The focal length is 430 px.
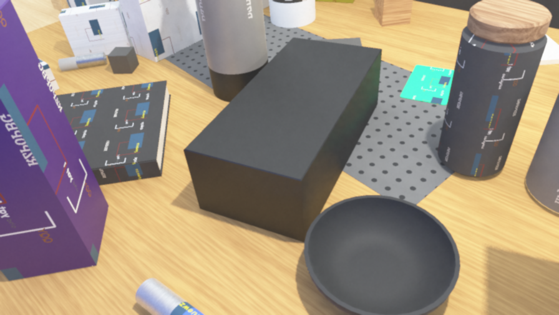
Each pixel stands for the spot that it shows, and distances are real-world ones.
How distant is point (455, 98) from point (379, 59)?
0.117 meters

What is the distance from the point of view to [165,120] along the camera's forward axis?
20.17 inches

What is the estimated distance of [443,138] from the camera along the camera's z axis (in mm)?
402

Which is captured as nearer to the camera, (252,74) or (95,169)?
(95,169)

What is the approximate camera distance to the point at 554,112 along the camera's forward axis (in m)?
0.337

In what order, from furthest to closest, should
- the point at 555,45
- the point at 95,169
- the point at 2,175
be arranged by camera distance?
1. the point at 555,45
2. the point at 95,169
3. the point at 2,175

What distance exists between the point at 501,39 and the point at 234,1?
26.6cm

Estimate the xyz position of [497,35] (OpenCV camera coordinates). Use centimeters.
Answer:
(16.0, -9.0, 31.5)

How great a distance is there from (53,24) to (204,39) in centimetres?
45.2

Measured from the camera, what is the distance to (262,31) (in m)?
0.503

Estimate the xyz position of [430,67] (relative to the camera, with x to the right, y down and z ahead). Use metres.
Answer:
(0.199, -0.119, 0.565)

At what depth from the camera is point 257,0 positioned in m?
0.475

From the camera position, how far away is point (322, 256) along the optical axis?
1.092 ft

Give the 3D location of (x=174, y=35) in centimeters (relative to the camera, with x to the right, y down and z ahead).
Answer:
(-15.9, -18.3, 64.5)

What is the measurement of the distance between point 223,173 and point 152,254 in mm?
94

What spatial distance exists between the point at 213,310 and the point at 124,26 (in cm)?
49.1

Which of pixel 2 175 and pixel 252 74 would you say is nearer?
pixel 2 175

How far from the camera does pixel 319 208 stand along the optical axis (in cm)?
37.5

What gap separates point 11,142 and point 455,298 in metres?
0.321

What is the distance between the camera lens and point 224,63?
50.2cm

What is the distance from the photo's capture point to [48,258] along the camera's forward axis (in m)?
0.343

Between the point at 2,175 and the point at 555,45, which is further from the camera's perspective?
the point at 555,45

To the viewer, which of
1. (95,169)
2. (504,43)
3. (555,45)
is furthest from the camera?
(555,45)
